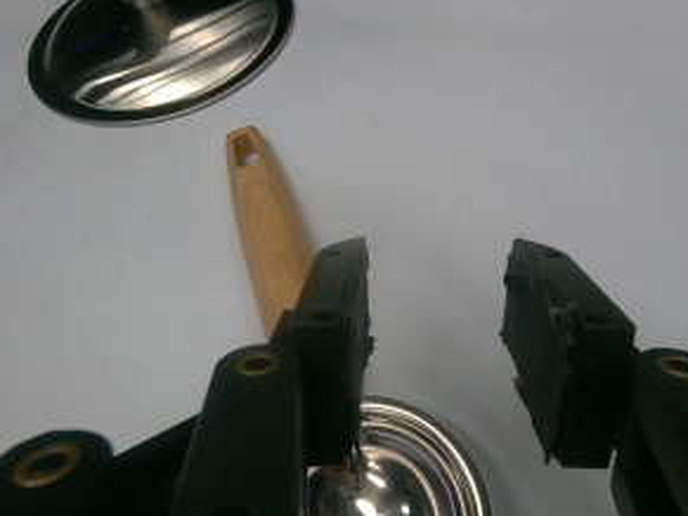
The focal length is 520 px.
1. Estimate the depth separation of the surface at <173, 81> relative to the surface at <353, 360>.
It's 18.5 cm farther away.
2. How far back from the lens is the scoop handle at <265, 218>?
Looks like 19.3 cm.
3. For the surface at <490, 74> and the surface at <462, 195>, whose distance to the camera is larger?
The surface at <490, 74> is further away.
4. Tell me the distance from the camera to the surface at <112, 299>.
Somewhere near 20.7 cm.
5. Depth estimate for the surface at <412, 495>, please.
14.3 cm.
6. Determine the distance from the scoop handle at <265, 218> to the surface at <112, 299>.
Just about 7.0 cm.
